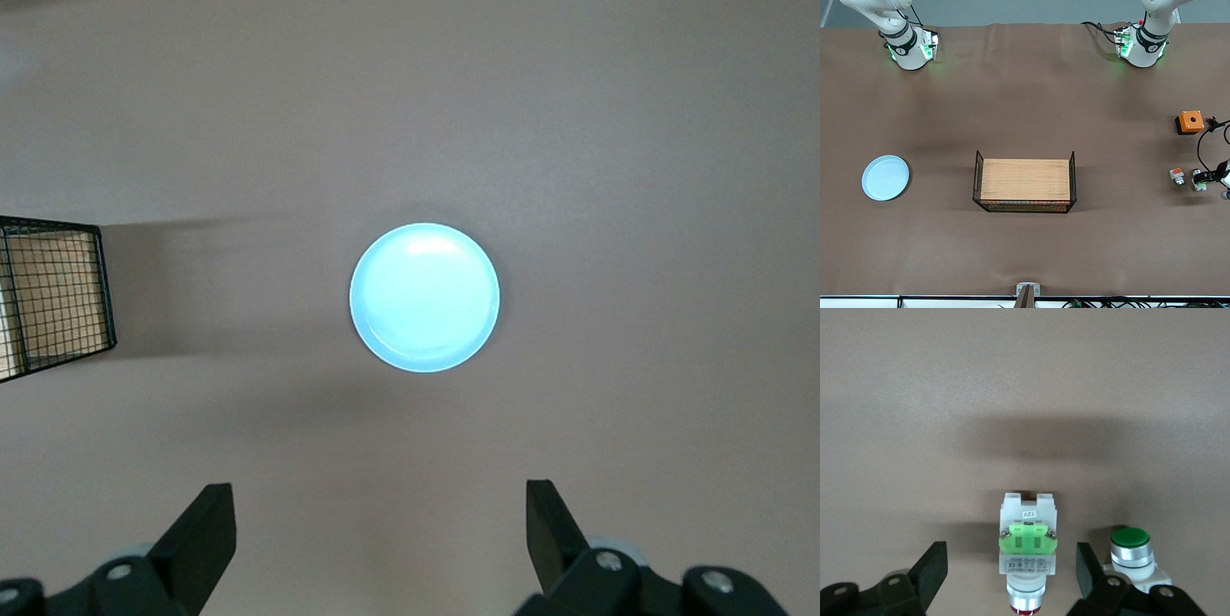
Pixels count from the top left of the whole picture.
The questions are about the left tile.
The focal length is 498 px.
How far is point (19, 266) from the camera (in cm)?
54.6
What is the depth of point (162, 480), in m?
0.672
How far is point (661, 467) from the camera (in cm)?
65.0
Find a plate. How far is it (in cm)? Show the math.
Pixel: (424, 298)
Edge pixels: (349, 298), (500, 298)
Size in pixels = 500 - 349 = 151 px
Physical size ~ 18.8 cm
Distance = focal length * physical size / size in pixels = 498 * 18.8 / 151 = 62.0 cm
